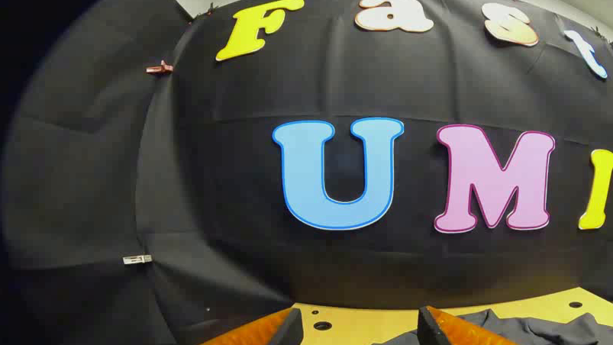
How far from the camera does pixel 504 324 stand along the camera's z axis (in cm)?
37.1

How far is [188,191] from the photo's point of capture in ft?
2.478

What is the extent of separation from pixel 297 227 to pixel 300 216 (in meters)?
0.043

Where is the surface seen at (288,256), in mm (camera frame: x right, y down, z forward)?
(-60, 277, 681)

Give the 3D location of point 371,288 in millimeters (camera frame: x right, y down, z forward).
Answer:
(179, 389, 625)

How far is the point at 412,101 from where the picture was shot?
0.565m

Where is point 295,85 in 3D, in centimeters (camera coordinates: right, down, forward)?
(-4.1, -27.9, 65.3)

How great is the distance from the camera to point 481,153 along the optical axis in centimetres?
50.1

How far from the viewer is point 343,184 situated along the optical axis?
2.010 ft

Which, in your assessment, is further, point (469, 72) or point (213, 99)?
point (213, 99)

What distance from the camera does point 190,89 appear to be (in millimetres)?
761

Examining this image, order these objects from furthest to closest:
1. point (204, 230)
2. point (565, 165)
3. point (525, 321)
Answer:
point (204, 230) > point (565, 165) > point (525, 321)

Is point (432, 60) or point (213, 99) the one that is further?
point (213, 99)

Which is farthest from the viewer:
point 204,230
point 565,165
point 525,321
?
point 204,230

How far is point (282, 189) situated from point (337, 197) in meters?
0.156

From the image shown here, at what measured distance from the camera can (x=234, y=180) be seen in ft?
2.327

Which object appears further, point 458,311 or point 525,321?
point 458,311

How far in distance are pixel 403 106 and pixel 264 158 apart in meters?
0.401

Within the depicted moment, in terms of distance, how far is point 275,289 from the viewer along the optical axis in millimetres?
736

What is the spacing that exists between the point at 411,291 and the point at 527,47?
0.971 metres

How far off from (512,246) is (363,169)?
503 mm

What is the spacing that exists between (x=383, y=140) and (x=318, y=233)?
329 mm

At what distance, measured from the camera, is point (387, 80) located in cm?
58.5
